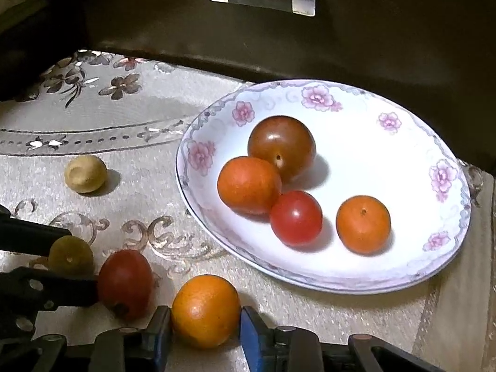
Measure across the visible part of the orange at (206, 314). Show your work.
Real size: about 3.0 cm
Edges: (206, 274), (206, 349)
Apparent size = 349 - 274 = 75 px
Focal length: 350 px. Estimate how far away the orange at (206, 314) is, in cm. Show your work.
Distance = focal length * real size / apparent size = 350 * 3.0 / 75 = 14.0 cm
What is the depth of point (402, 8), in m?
0.178
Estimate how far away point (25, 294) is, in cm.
12.0
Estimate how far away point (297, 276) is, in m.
0.144
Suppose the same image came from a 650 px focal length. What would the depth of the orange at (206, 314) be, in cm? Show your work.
Distance = focal length * real size / apparent size = 650 * 3.0 / 75 = 26.0 cm
